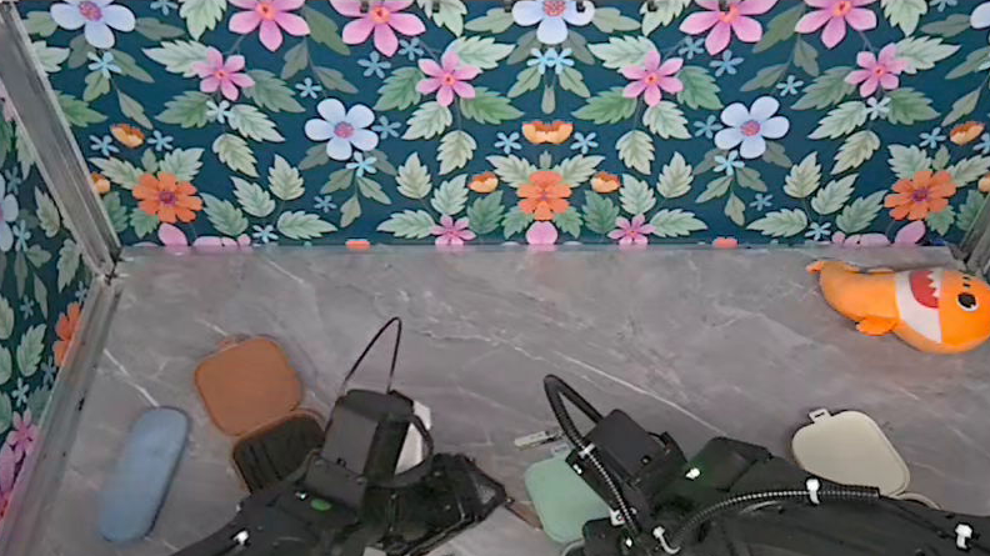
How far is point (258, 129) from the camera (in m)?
1.12
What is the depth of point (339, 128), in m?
1.11
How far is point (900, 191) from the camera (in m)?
1.19
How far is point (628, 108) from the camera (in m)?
1.10
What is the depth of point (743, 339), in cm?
114.3
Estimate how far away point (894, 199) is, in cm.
120.8
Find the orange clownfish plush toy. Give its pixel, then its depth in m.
(929, 306), 1.057 m
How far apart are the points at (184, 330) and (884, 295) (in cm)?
86.0
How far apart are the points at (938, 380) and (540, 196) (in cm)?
53.8
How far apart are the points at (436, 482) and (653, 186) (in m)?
0.56
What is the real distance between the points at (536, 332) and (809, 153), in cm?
41.0
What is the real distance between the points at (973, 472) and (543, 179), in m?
0.61
